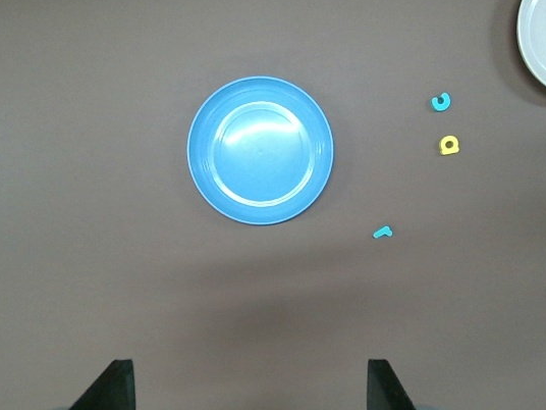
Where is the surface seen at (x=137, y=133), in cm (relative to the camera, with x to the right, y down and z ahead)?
(-19.0, -10.0, 55.7)

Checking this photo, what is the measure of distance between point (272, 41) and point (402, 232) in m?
0.323

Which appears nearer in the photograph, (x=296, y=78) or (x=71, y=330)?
(x=296, y=78)

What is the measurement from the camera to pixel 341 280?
0.574 metres

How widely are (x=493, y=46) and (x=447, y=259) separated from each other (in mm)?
302

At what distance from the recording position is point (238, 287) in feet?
1.889

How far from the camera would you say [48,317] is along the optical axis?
583mm

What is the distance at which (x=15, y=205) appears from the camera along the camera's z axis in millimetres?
568

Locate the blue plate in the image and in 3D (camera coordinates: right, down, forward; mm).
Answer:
(262, 150), at (-15, -75, 551)

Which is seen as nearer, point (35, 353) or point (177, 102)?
point (177, 102)

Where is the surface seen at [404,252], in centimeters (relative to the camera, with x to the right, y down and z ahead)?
(19.2, 6.9, 56.9)

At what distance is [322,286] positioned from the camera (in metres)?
0.574

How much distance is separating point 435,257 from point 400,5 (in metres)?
0.353

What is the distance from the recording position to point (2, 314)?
58.4 centimetres

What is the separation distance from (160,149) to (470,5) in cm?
46.7

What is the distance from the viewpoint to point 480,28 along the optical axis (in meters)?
0.540

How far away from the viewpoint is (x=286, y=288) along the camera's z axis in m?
0.575
